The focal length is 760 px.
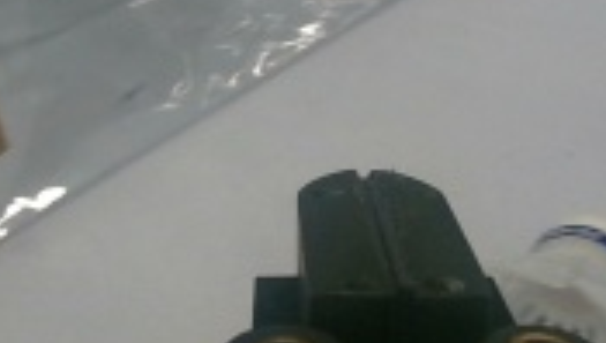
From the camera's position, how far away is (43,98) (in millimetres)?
300

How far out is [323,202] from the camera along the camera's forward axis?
0.366ft

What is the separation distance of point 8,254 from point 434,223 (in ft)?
0.564

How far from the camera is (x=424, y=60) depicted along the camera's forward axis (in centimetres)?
29.0

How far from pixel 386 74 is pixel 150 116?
0.088 m

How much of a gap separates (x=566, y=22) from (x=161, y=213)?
0.573ft

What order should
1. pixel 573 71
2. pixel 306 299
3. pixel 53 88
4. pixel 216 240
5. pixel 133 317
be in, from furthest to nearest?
pixel 53 88, pixel 573 71, pixel 216 240, pixel 133 317, pixel 306 299

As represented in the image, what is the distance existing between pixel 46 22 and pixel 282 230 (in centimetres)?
18.3

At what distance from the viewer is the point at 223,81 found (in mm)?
292

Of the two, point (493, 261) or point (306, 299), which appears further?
point (493, 261)

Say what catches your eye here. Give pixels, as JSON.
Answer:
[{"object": "small clear plastic bottle", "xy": [569, 265]}]

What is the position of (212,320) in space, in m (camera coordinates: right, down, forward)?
(-0.025, 0.041, 0.204)

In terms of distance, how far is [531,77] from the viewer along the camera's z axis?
10.81 inches

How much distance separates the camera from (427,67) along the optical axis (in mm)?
287

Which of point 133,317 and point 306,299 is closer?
point 306,299

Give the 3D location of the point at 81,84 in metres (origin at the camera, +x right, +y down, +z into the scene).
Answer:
(-0.088, -0.034, 0.304)

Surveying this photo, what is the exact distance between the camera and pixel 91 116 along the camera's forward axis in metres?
0.285

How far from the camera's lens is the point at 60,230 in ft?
0.783
